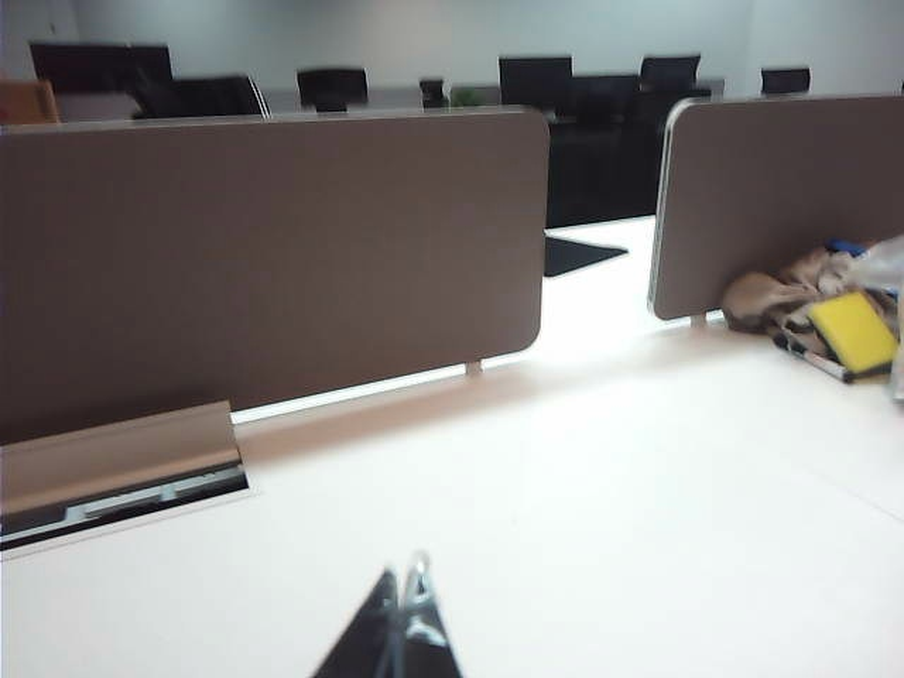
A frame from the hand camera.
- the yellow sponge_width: 7.3 centimetres
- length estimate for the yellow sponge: 10.5 centimetres
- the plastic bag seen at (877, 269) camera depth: 86.9 centimetres
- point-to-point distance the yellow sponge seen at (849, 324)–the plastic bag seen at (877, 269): 8.8 centimetres
